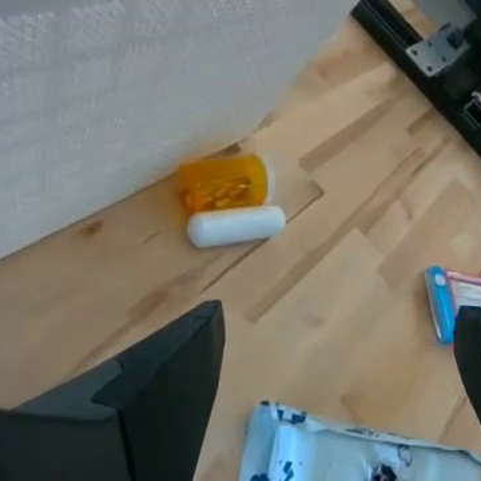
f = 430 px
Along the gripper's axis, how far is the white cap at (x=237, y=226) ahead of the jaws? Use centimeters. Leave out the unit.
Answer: 24.1
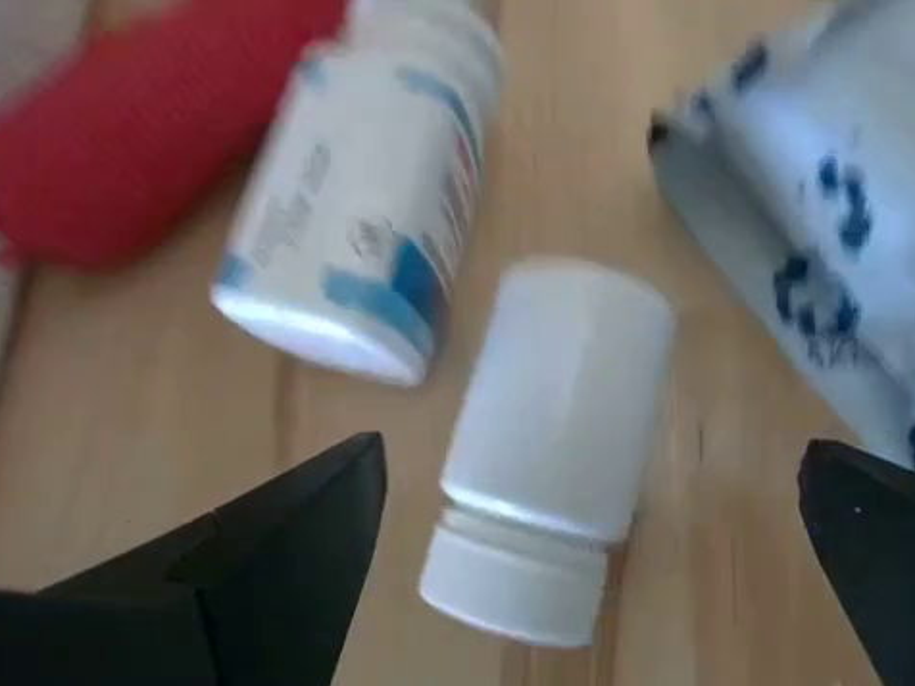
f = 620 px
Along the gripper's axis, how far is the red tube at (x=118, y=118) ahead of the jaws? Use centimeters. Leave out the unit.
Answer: 6.8
